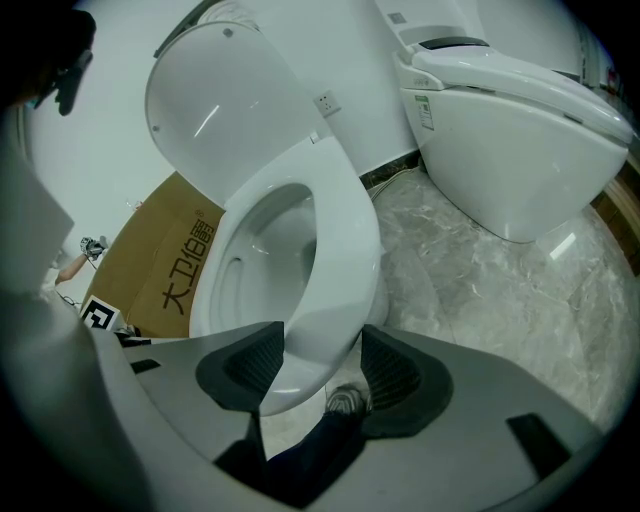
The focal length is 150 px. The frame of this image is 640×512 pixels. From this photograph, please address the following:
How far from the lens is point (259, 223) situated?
0.360 meters

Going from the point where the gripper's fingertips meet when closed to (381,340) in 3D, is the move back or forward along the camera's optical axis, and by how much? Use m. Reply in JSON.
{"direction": "back", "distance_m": 0.041}

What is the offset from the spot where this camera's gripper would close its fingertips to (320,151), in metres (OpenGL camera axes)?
(0.003, 0.225, -0.128)

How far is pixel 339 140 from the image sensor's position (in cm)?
55.2

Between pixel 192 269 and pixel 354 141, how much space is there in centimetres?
78.0

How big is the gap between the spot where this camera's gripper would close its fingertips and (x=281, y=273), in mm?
297

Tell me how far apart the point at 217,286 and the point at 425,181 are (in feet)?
2.792

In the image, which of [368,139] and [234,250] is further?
[368,139]

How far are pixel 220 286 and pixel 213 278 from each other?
0.85 inches

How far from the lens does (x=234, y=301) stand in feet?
0.935

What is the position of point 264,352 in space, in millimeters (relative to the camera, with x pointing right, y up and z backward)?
(-30, -53, -67)

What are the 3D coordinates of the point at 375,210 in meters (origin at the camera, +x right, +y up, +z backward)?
(0.242, 0.186, -0.661)

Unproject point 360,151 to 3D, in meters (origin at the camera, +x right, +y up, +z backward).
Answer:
(0.169, 0.444, -0.594)

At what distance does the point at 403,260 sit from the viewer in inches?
19.09

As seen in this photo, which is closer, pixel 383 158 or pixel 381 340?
pixel 381 340

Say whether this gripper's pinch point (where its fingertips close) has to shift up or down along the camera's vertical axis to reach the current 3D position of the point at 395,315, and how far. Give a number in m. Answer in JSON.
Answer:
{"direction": "down", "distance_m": 0.140}

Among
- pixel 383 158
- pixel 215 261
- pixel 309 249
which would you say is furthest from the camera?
pixel 383 158

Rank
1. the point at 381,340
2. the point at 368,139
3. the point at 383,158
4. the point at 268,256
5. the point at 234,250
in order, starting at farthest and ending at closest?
the point at 383,158, the point at 368,139, the point at 268,256, the point at 234,250, the point at 381,340

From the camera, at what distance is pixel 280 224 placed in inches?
15.65

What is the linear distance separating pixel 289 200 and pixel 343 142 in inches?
17.21

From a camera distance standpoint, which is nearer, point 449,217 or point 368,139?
point 449,217

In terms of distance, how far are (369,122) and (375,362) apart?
0.738m

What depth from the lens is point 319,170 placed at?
21.0 cm

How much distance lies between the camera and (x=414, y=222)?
52.8 centimetres

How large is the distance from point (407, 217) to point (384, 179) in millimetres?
285

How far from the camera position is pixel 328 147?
9.01 inches

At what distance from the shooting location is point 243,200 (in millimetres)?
322
